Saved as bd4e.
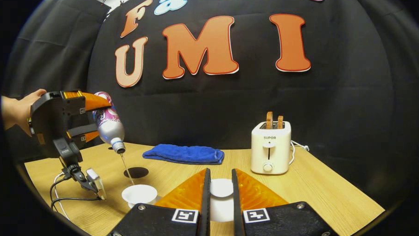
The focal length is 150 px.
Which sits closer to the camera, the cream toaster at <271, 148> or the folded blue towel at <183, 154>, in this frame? The cream toaster.
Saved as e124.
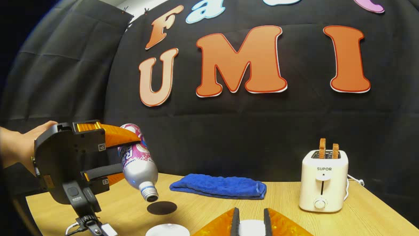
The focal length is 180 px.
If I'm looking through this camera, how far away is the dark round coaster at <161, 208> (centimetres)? Maybe 45.9 cm.
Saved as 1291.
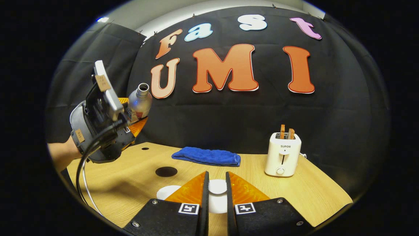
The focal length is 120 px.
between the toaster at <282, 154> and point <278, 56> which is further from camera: Point <278, 56>, I'd say.
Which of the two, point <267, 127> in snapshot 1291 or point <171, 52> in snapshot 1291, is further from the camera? It's point <171, 52> in snapshot 1291.
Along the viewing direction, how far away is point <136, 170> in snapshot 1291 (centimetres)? Roughly 41.0 cm.
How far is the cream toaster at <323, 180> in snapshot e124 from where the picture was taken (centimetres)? Close to 29.9 cm.
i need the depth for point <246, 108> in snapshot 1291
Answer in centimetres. 57.0 cm or so.
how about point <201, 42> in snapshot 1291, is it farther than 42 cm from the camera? yes
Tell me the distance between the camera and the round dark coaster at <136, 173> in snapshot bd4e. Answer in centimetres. That's 47.9 cm.
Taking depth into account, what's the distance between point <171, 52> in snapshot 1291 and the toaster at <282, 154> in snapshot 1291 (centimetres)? Close to 107.2 cm.
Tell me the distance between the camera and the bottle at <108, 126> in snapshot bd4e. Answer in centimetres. 24.2 cm.
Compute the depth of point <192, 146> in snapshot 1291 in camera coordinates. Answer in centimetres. Around 73.5 cm.
